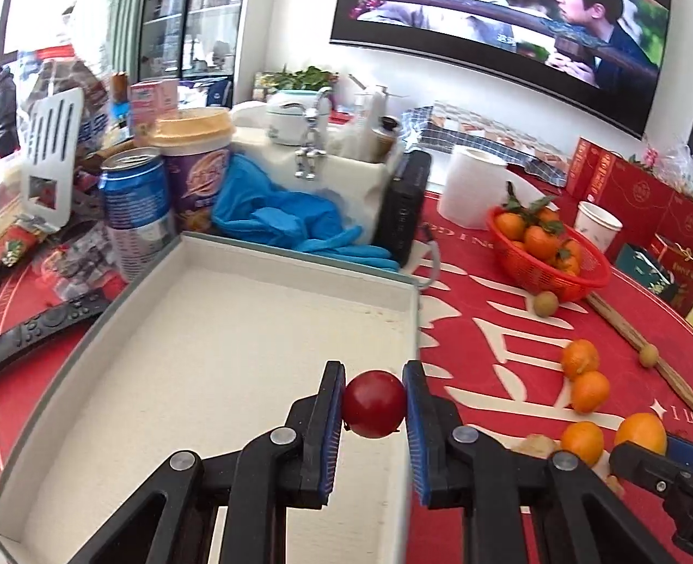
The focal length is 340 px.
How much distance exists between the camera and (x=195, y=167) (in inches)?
10.22

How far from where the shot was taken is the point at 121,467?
0.459ft

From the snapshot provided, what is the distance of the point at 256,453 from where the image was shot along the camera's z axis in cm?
7.0

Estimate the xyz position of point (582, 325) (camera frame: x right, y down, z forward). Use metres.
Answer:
(0.257, 0.047, 0.298)

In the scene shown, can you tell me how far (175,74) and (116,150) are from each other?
2023 millimetres

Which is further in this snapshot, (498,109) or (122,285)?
(498,109)

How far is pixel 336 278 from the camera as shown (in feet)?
0.886

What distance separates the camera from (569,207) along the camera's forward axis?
119.8 centimetres

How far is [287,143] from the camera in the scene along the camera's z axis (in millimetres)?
292

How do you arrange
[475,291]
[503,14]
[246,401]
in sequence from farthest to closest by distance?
[503,14] > [475,291] > [246,401]

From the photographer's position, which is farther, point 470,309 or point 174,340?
point 470,309

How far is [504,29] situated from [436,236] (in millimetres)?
1628

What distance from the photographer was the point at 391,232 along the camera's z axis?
31.4cm

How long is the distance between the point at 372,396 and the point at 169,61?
8.208 ft

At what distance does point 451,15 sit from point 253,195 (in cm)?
171.1

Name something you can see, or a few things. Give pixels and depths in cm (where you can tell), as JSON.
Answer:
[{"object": "remote", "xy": [36, 329]}, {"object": "small red tomato", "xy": [373, 404], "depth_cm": 9.9}, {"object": "white floor", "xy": [206, 329], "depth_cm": 23.5}]

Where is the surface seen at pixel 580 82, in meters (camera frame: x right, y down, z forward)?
(1.214, -1.084, 1.218)

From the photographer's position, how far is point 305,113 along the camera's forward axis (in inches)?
10.38
